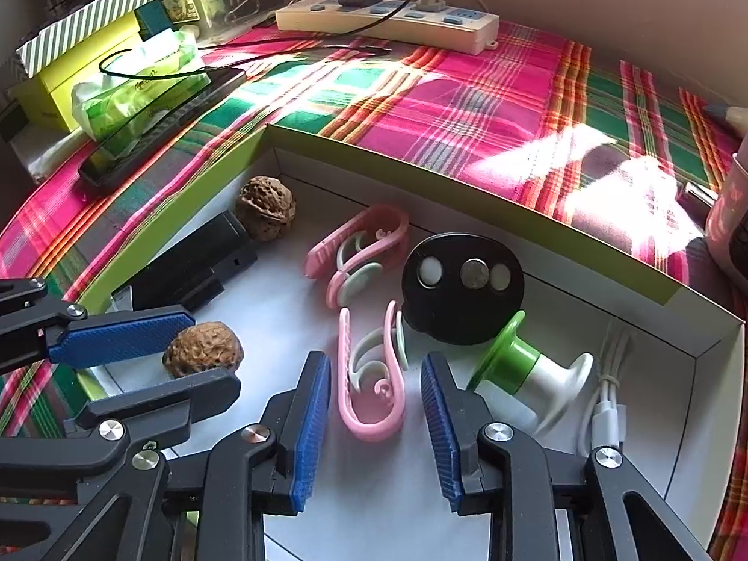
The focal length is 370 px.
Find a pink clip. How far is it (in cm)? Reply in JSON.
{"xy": [383, 223], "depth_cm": 15.5}
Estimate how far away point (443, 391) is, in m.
0.095
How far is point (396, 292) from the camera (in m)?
0.151
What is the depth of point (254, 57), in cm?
31.5
